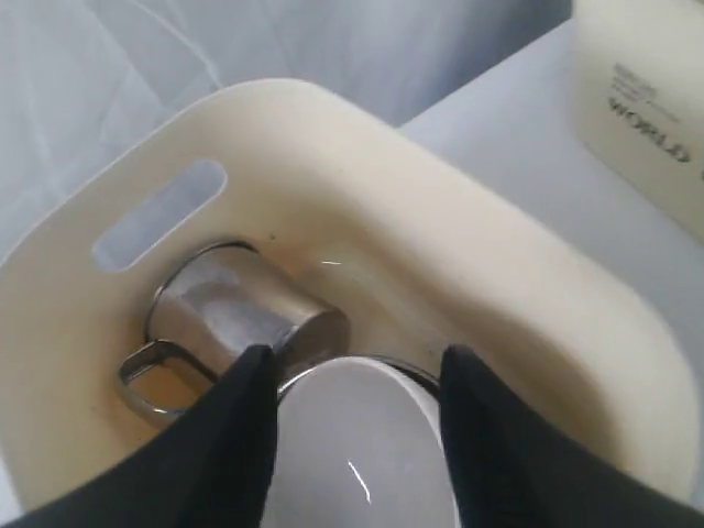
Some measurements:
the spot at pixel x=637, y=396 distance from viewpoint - 0.17 m
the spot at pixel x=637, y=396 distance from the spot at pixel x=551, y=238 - 0.06 m
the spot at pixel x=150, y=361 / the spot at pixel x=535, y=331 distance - 0.20 m
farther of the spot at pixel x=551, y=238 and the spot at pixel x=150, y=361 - The spot at pixel x=150, y=361
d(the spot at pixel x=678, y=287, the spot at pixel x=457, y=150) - 0.17 m
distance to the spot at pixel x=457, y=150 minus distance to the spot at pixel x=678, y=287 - 0.09 m
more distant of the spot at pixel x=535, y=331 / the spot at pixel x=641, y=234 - The spot at pixel x=641, y=234
